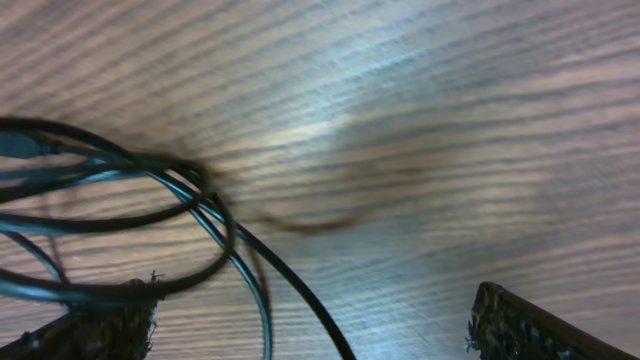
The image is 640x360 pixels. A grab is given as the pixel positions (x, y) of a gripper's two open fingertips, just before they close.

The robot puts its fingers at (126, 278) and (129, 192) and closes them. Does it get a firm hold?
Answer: No

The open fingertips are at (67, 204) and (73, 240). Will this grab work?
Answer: Yes

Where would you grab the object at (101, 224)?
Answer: [[97, 199], [108, 247]]

